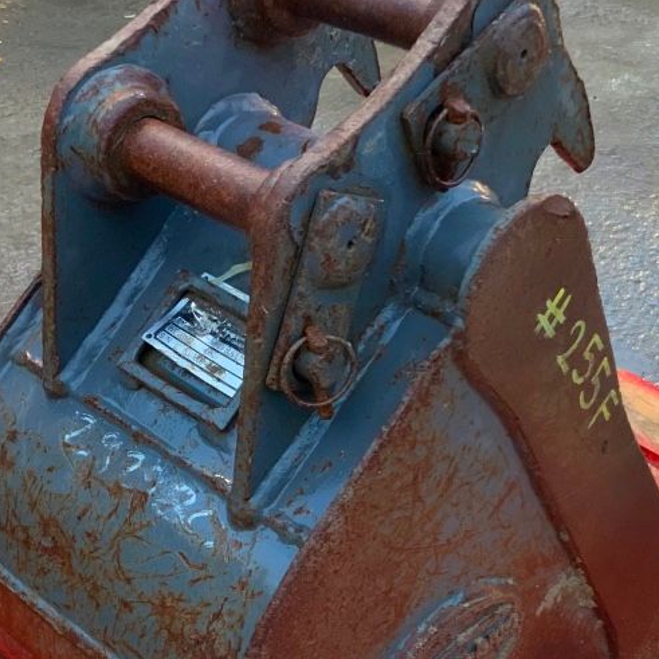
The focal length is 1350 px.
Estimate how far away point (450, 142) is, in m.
0.658
